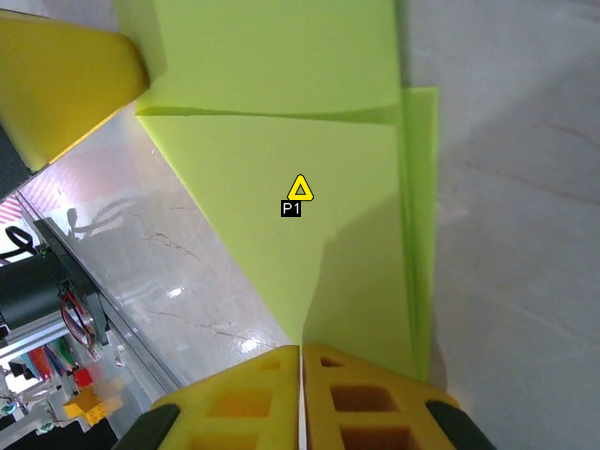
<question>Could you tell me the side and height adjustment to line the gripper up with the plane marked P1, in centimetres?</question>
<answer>left 0.1; up 4.7</answer>
